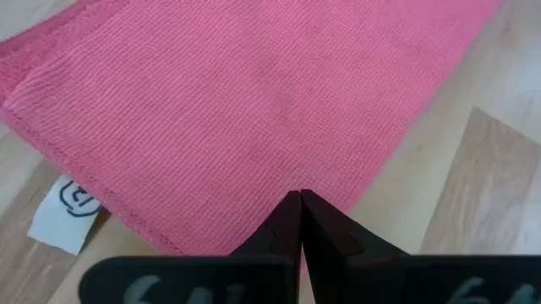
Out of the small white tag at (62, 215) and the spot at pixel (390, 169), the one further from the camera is the spot at pixel (390, 169).
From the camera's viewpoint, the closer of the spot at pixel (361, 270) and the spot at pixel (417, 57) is the spot at pixel (361, 270).
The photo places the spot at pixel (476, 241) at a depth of 13 centimetres.
